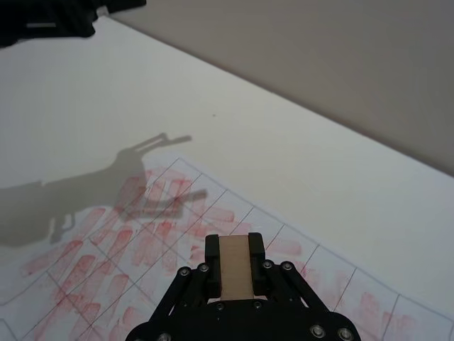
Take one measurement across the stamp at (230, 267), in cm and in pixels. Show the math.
Physical size ≈ 1.6 cm
Endpoints: (220, 268), (250, 266)
Apparent size = √((250 - 220)² + (268 - 266)²) = 30 px
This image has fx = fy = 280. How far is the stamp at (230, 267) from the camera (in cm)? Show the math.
Depth = focal length · physical size / apparent size = 280 · 1.6 / 30 = 14.9 cm
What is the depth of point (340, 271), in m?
0.216
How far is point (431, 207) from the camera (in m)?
0.242
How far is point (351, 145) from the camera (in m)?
0.297
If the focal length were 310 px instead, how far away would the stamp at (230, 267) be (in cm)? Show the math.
Depth = focal length · physical size / apparent size = 310 · 1.6 / 30 = 16.5 cm
